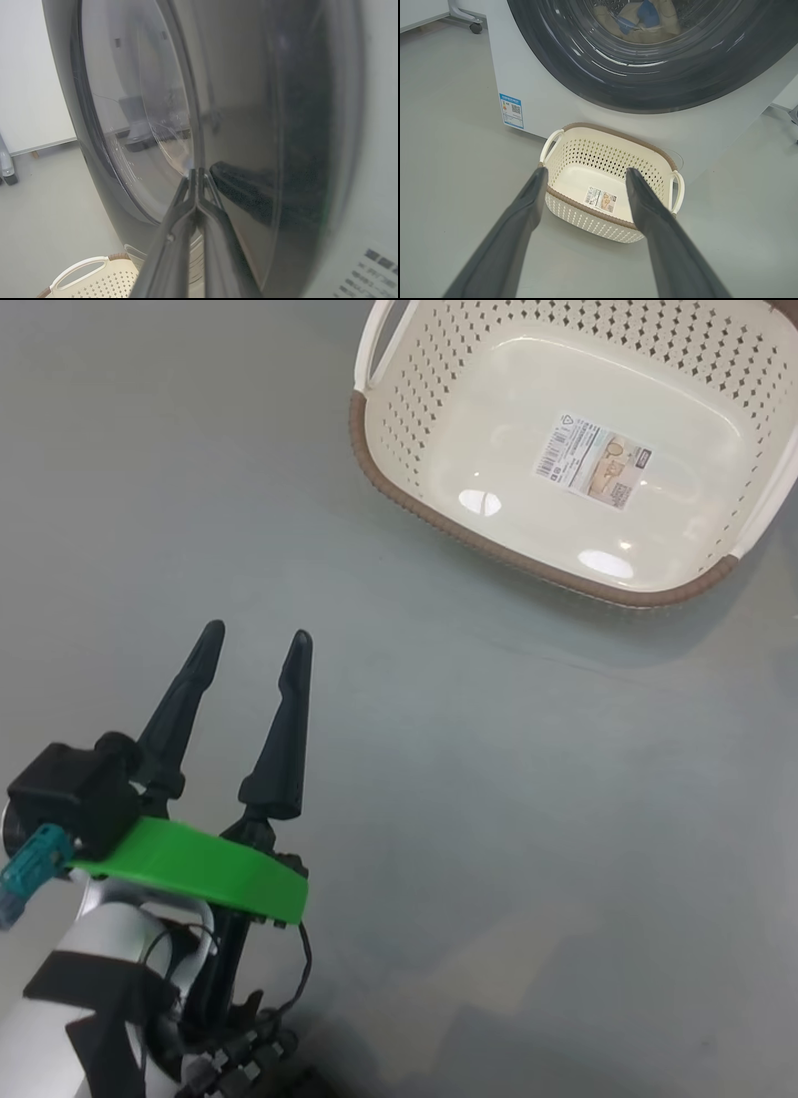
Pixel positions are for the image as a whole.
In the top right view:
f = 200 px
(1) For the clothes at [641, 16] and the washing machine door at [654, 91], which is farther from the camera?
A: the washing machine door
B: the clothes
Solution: B
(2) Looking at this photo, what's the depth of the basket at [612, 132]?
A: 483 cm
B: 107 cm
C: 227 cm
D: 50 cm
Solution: D
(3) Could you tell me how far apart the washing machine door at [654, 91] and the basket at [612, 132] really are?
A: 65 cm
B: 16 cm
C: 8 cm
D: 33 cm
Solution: B
